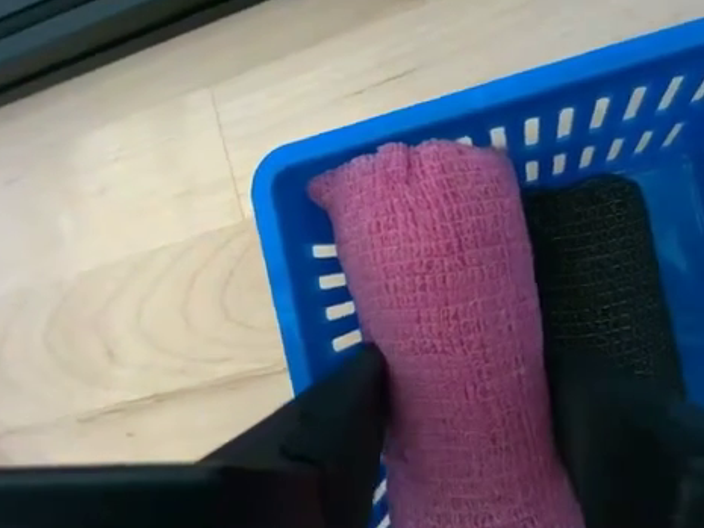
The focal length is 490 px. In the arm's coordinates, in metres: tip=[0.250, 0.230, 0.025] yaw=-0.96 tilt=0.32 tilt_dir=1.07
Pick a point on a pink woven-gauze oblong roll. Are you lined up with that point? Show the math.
Pink woven-gauze oblong roll: pixel (453, 326)
Spot straight below the gripper: (465, 355)
Offset right in the picture ≈ -0.002 m
Offset up in the picture ≈ 0.010 m
Picture right, in the arm's axes = (cos(yaw), sin(yaw)) = (cos(-0.96), sin(-0.96)) = (0.574, -0.819)
Picture up, in the arm's axes = (-sin(yaw), cos(yaw)) = (0.819, 0.574)
Move = offset right × picture right + offset up × picture up = -0.002 × (0.574, -0.819) + 0.010 × (0.819, 0.574) = (0.007, 0.007) m
Goal = tip + move = (0.250, 0.230) + (0.007, 0.007) = (0.257, 0.237) m
Length of the move = √(0.007² + 0.007²) = 0.010 m
Lined up (within 0.02 m)? 0.010 < 0.02, so yes
